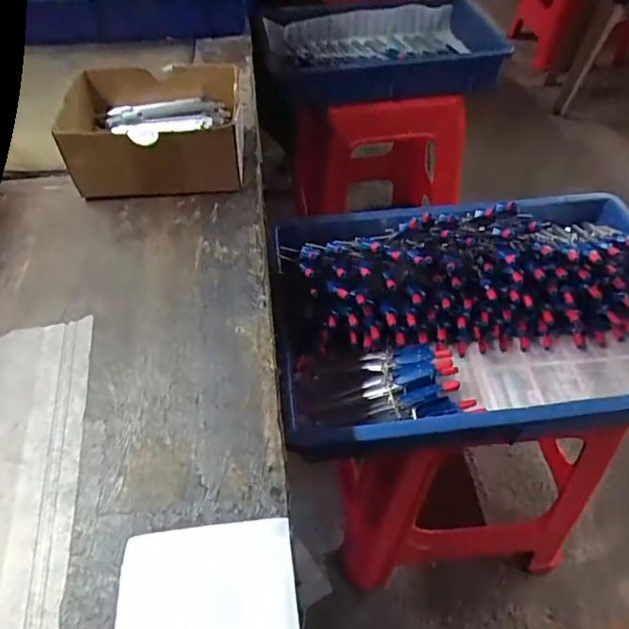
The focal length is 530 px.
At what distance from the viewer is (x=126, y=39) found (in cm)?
70.0

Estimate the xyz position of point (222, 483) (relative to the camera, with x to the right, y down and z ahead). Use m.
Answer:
(-0.058, 0.105, 0.328)

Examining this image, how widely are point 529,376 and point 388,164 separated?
2.643 ft

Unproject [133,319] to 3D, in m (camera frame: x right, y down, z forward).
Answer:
(-0.142, 0.004, 0.413)

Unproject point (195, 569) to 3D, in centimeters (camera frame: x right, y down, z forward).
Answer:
(-6.6, 14.1, 29.2)

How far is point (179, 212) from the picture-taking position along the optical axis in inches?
19.14

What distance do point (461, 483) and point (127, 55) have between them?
84.4 centimetres

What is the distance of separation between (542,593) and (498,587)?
2.69 inches

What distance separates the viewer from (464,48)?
0.995m

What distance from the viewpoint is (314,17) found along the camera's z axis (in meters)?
1.018

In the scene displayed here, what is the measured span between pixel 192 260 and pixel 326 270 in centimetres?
13.5

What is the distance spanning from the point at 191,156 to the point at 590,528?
0.909 meters

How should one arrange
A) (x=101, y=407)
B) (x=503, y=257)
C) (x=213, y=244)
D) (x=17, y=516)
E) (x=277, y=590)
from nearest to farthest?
(x=277, y=590)
(x=17, y=516)
(x=101, y=407)
(x=213, y=244)
(x=503, y=257)

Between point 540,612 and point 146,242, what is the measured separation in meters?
0.833

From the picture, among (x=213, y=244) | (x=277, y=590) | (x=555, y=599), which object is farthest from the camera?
(x=555, y=599)

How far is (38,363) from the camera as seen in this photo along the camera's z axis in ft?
1.268

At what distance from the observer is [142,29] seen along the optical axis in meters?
0.683

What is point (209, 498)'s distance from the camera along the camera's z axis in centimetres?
32.2

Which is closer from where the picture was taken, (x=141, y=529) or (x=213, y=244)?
(x=141, y=529)

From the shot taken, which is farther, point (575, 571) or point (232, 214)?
point (575, 571)

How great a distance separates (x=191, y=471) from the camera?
33.3cm

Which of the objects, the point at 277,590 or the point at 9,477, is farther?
the point at 9,477

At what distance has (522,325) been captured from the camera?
56.8 centimetres
